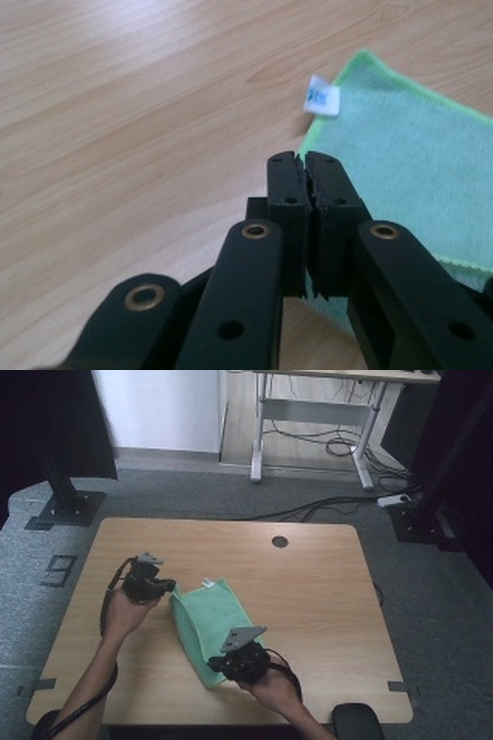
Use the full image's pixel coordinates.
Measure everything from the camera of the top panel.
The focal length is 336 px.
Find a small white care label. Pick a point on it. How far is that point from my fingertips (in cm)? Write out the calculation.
Where the fingertips would meet: pixel (293, 170), depth ≈ 10.8 cm
Small white care label: pixel (324, 98), depth ≈ 20.6 cm
Forward = object depth - fingertip depth = 20.6 - 10.8 = 9.8 cm
Right of the fingertips ≈ 2.3 cm
Down from the fingertips ≈ -4.9 cm
Straight-line distance = sqrt(forward^2 + right^2 + down^2) = sqrt(9.8^2 + 2.3^2 + (-4.9)^2) = 11.2 cm
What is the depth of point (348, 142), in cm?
21.0
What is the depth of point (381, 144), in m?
0.21
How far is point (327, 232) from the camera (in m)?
0.08
